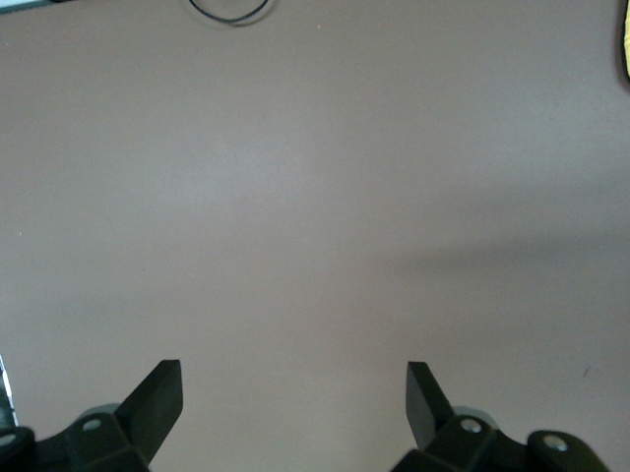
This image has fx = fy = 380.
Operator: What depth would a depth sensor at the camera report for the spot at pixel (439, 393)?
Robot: It's roughly 12.4 cm from the lens.
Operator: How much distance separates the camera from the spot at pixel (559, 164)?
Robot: 56.1 cm.
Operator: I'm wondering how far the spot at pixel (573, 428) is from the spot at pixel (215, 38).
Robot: Looks like 84.8 cm.
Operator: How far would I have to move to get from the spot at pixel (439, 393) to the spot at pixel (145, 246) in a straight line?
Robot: roughly 62.6 cm
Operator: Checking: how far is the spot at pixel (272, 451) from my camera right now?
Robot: I'd say 68.4 cm.
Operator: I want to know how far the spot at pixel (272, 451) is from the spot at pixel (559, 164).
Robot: About 67.4 cm apart.
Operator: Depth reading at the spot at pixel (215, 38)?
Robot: It's 58.8 cm away.
